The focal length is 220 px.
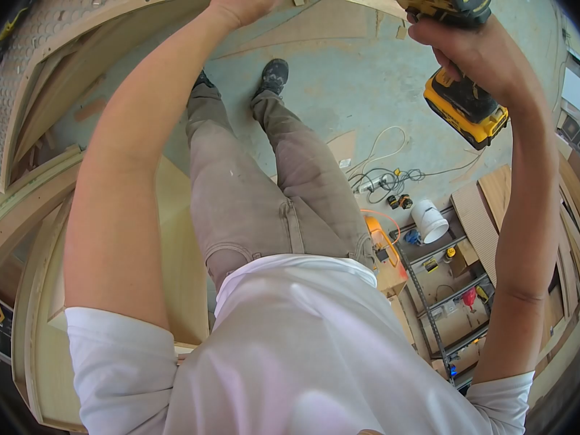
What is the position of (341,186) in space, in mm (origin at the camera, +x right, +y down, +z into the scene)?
(118, -71, 497)

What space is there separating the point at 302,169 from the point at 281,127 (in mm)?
240

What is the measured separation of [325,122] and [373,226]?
34.57 inches

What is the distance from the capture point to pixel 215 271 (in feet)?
1.381

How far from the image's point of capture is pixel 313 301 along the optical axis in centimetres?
25.3

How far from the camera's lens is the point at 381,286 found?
1564mm

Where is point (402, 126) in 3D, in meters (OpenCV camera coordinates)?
(0.700, -0.562, 1.179)

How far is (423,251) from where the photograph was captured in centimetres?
222.5

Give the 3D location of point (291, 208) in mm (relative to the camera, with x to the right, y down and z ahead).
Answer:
(2, -20, 462)

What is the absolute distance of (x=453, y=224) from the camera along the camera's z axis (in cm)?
205.0

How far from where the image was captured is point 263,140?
3.584ft

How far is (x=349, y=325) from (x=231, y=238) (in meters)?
0.278

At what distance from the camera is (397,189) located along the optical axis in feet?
5.220

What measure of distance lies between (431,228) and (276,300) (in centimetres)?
181.8

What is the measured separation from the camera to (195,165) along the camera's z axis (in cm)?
50.7

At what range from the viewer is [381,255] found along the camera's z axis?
159.8 centimetres

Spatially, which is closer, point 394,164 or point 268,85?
point 268,85

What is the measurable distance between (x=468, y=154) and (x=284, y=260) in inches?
80.95

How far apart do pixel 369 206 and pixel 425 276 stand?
3.659 ft
